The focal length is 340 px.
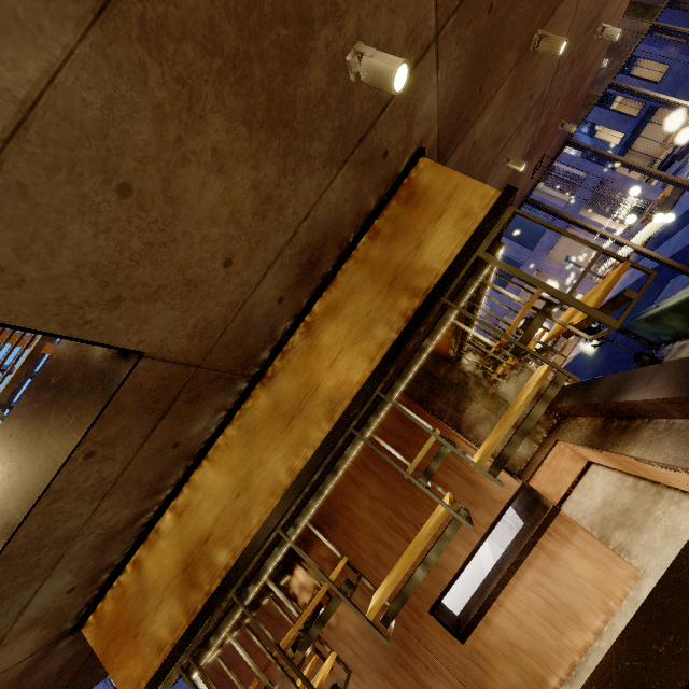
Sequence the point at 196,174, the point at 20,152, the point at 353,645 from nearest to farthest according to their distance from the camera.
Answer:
the point at 20,152
the point at 196,174
the point at 353,645

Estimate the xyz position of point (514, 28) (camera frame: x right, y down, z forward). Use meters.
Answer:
(1.68, -3.13, 3.41)

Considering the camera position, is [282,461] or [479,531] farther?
[479,531]

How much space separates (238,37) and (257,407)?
264cm

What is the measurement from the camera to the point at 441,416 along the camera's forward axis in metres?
9.08

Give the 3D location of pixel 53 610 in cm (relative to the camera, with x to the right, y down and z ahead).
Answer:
(-241, 221, 286)

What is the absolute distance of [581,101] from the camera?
820 cm

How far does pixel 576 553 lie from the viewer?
454 cm

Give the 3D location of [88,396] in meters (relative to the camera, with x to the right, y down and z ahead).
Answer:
(-1.55, 0.32, 2.09)

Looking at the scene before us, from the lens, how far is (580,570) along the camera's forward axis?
449 centimetres

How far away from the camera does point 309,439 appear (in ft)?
10.1

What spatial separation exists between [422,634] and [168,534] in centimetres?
390

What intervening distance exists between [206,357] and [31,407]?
1.08m

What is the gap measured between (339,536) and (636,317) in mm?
8095

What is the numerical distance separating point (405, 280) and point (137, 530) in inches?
133

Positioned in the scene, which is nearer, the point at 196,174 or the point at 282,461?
the point at 196,174

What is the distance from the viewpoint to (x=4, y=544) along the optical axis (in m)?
2.05

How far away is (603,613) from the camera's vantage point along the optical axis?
14.3 feet

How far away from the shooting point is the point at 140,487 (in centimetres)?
283

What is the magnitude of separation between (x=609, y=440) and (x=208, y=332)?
6.11 metres

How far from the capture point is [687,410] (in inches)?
152

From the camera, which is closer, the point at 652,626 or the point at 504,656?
the point at 652,626

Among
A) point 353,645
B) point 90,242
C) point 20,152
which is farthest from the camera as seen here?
point 353,645
